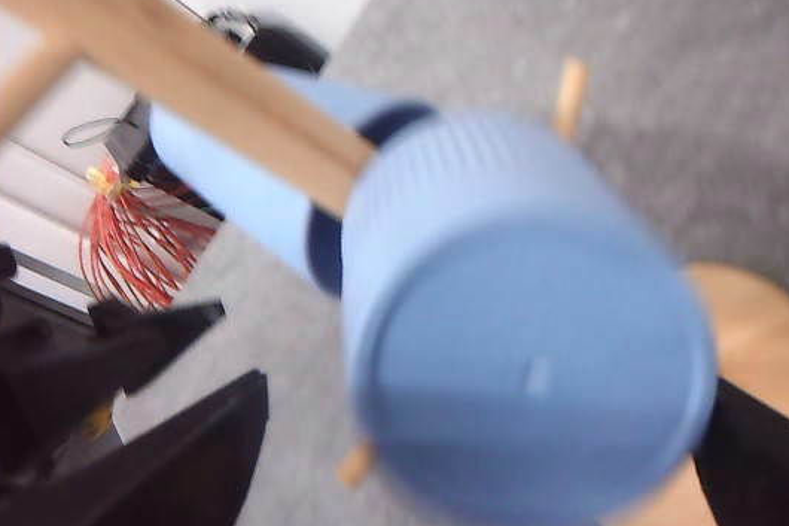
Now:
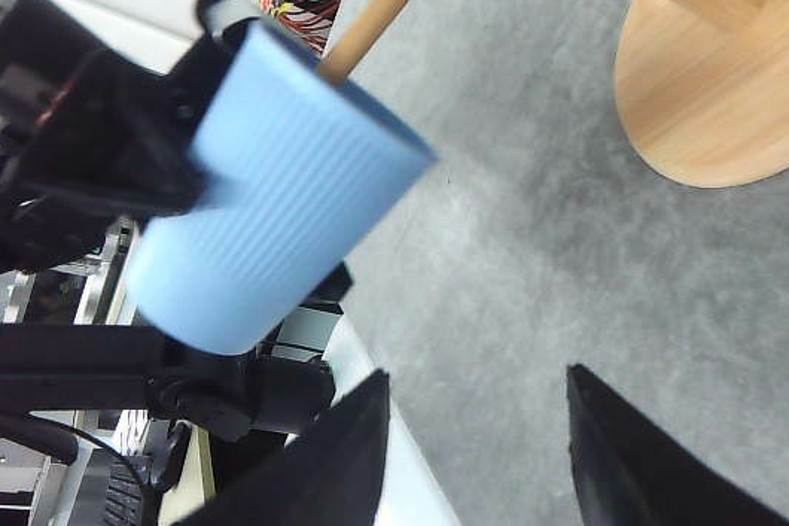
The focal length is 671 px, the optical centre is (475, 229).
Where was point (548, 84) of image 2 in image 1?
hidden
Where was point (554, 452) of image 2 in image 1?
out of view
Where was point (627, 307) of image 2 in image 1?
out of view
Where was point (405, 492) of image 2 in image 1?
out of view
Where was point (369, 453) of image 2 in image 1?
on the gripper
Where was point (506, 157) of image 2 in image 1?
hidden
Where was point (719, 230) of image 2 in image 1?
out of view
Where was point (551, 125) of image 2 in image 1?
hidden
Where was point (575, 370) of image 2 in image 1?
on the gripper
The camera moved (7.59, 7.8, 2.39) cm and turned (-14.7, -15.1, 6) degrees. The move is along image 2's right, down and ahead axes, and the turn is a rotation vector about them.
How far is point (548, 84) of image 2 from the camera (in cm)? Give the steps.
In image 1: hidden, so can't triangulate
Depth by eye ≈ 41.8 cm
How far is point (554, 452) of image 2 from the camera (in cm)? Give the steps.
In image 1: out of view, so can't triangulate
Depth by eye ≈ 32.5 cm
